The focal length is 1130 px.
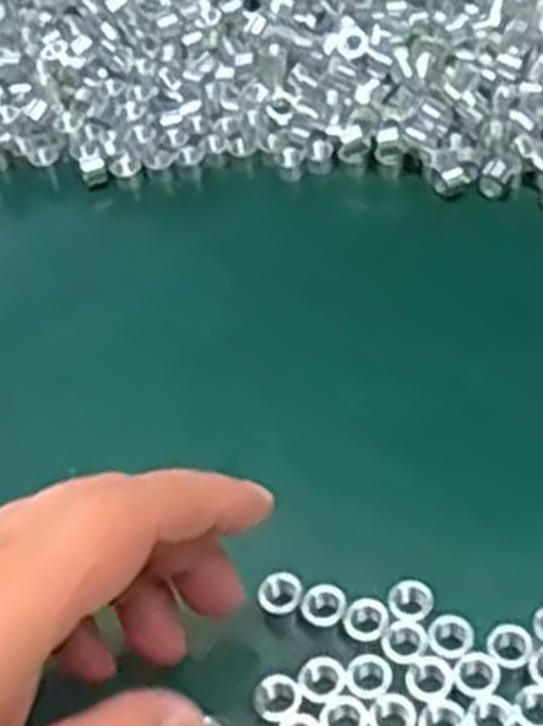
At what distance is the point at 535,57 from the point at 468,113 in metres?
0.04

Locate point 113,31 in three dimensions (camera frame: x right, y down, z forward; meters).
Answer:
(-0.068, -0.144, 0.490)

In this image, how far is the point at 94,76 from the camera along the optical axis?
48.2 cm

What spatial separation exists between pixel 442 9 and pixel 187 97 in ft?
0.37

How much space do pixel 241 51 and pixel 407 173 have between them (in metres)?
0.09

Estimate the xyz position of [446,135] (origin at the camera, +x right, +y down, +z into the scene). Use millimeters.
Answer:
(68, -89, 433)

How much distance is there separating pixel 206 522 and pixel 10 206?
0.770 feet

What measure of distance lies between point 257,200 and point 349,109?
52 millimetres

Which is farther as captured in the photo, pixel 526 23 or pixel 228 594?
pixel 526 23

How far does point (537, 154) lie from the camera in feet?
1.39

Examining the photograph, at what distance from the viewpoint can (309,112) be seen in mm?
453

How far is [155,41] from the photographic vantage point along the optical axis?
48.6 centimetres

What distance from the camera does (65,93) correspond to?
478 mm

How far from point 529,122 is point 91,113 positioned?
0.587ft

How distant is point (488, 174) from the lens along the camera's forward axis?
0.43 m

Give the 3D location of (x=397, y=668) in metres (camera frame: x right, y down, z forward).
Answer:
(0.033, 0.078, 0.295)

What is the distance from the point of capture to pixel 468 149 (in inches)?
16.93

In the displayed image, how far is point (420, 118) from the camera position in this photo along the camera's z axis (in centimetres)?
43.7

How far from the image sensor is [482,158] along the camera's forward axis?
42.8 centimetres
